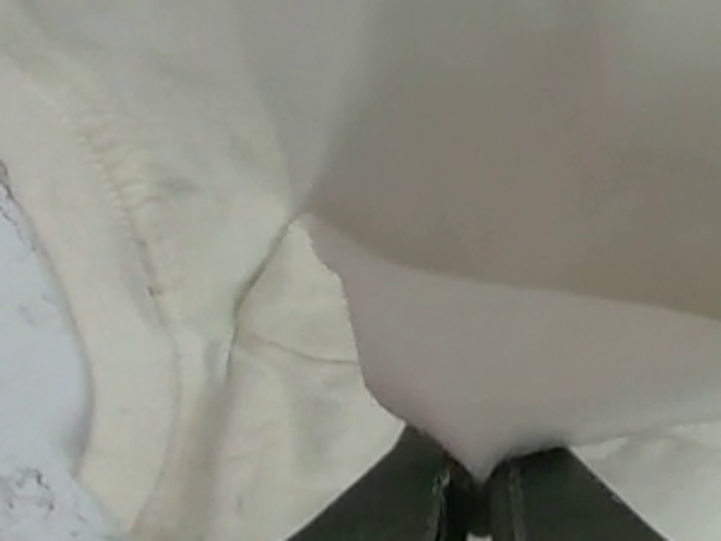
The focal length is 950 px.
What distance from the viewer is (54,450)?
26.7cm

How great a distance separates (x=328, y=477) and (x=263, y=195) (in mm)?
94

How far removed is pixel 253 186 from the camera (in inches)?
8.26

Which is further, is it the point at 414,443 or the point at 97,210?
the point at 97,210

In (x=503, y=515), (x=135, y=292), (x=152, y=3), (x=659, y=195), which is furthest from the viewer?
(x=135, y=292)

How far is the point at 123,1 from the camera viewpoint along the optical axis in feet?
0.61

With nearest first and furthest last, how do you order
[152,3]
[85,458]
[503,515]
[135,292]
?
[503,515], [152,3], [135,292], [85,458]

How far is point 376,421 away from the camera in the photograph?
25.2 cm

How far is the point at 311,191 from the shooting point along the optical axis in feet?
0.69

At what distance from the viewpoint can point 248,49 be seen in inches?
7.48

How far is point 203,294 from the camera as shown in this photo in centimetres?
22.9

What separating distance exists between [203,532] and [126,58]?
0.15 meters

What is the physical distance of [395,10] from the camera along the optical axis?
18.3 cm

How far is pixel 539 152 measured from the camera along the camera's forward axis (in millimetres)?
202

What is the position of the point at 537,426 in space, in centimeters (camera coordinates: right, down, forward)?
(2.1, 1.9, 11.0)

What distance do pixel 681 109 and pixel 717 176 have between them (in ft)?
0.07

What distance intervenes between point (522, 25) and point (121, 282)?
0.11 metres

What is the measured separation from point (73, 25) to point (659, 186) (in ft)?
0.41

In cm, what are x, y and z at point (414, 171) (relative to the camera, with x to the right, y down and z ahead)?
(1.2, -2.1, 20.5)

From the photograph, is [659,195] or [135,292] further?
[135,292]

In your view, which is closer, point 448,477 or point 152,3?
point 448,477

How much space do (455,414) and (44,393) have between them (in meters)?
0.17

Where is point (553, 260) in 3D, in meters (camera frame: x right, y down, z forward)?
(0.046, -0.002, 0.220)
